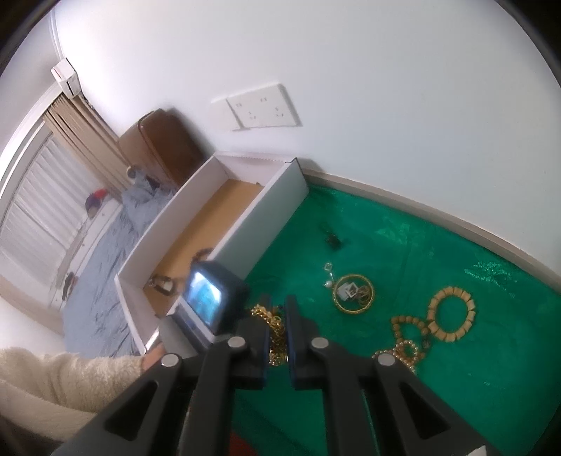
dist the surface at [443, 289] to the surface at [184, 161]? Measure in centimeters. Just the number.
81.5
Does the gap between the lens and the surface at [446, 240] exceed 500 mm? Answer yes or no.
No.
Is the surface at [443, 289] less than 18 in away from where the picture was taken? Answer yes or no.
Yes.
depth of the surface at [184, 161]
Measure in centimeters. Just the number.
69.1
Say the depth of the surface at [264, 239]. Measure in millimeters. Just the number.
422
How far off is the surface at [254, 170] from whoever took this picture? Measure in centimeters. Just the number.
51.9
